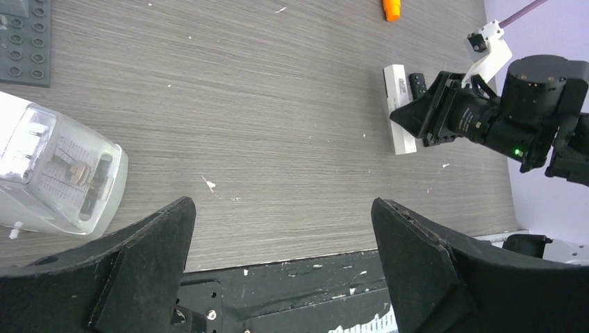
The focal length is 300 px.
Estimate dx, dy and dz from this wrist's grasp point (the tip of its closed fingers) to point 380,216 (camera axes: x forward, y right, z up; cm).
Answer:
(-1.2, 4.3, -0.4)

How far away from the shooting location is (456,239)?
88 millimetres

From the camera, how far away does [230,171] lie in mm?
380

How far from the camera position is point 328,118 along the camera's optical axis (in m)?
0.478

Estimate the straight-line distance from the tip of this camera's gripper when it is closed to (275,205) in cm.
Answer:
26.0

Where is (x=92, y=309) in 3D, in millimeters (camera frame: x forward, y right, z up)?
(68, -47, -33)

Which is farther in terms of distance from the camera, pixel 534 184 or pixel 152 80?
pixel 534 184

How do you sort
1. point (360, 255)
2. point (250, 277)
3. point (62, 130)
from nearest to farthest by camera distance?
point (62, 130), point (250, 277), point (360, 255)

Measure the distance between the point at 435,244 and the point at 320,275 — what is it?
36.4 cm

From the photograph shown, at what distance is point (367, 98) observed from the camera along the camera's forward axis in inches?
21.04

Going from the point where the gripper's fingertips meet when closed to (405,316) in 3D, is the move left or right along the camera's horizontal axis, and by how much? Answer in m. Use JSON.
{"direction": "right", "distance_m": 0.044}

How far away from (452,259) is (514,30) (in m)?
1.009

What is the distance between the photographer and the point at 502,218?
725 mm

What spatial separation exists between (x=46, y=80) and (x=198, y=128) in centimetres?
15.2

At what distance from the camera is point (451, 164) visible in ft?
2.110

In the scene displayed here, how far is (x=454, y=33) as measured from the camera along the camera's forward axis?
0.737 m

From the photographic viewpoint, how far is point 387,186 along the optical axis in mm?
527

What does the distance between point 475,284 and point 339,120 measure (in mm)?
436

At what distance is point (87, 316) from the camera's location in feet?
0.220

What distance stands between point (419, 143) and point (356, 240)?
0.827 feet

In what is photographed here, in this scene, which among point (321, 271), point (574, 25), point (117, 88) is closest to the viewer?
point (117, 88)

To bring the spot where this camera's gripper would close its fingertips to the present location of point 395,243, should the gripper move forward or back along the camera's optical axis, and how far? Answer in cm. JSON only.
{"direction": "back", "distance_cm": 3.0}

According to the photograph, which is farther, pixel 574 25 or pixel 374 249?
pixel 574 25

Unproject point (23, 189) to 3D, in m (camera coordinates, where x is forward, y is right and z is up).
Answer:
(0.132, -0.121, -0.010)

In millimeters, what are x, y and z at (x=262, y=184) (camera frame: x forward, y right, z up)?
(400, -43, -24)

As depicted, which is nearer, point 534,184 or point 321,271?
point 321,271

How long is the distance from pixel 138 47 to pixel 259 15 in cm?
18.1
